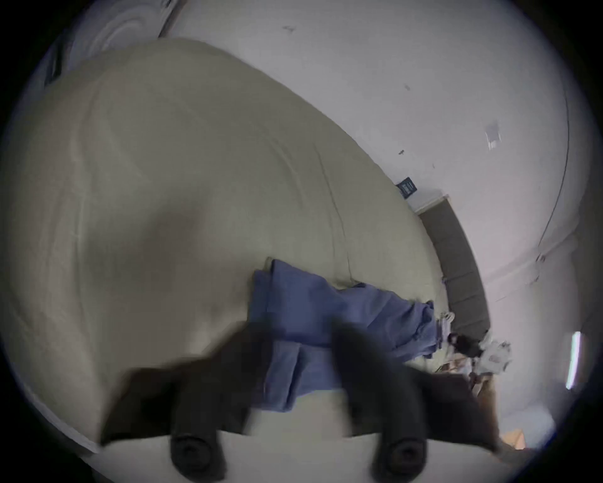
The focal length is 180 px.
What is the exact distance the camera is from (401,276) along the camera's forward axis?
46.3cm

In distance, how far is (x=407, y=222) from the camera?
2.675 feet

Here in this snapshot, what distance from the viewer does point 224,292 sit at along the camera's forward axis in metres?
0.150

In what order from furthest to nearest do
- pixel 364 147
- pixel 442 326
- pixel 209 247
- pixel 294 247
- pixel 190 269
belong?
1. pixel 364 147
2. pixel 442 326
3. pixel 294 247
4. pixel 209 247
5. pixel 190 269

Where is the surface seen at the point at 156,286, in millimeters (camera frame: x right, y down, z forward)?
(-119, 36, 111)

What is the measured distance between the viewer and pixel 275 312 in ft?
0.552

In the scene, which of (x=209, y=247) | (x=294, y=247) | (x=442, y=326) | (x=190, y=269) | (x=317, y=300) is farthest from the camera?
(x=442, y=326)

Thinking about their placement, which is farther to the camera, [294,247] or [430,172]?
[430,172]

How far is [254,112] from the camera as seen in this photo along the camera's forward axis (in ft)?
1.062

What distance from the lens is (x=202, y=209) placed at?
0.169 m

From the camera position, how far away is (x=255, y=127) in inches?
11.65

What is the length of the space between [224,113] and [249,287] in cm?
31.7

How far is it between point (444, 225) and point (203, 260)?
58.94 inches

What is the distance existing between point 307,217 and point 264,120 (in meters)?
0.255

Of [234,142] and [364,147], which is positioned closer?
[234,142]

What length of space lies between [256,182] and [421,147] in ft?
3.968

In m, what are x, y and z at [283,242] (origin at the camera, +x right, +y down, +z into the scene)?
(-0.023, 0.000, 0.223)

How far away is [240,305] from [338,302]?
11.9 cm

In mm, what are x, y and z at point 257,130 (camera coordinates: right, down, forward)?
(-86, -218, 296)

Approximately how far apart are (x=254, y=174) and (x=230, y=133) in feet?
0.316

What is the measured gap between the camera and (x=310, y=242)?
0.843 ft

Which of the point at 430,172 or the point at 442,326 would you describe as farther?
the point at 430,172

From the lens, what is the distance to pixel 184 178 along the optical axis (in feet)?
0.543
